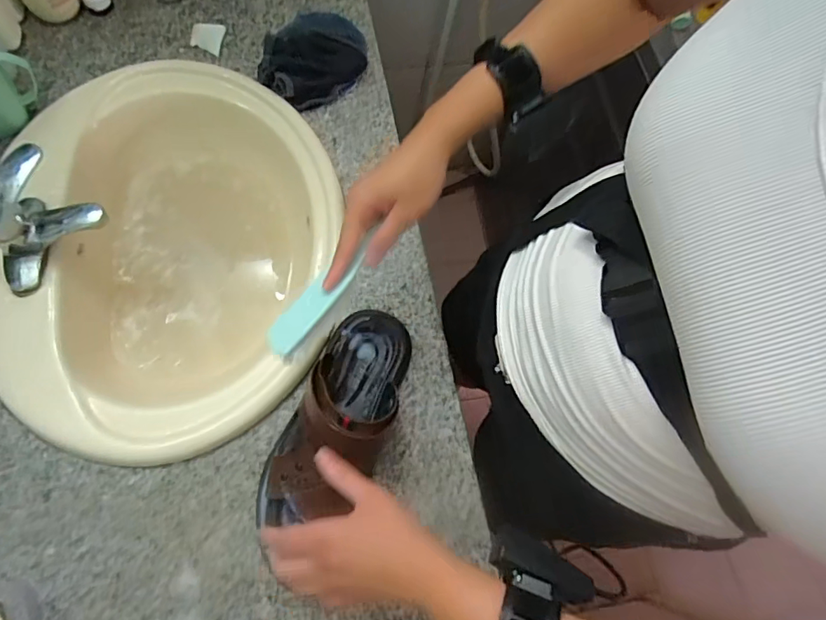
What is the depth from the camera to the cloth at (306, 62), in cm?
69.8
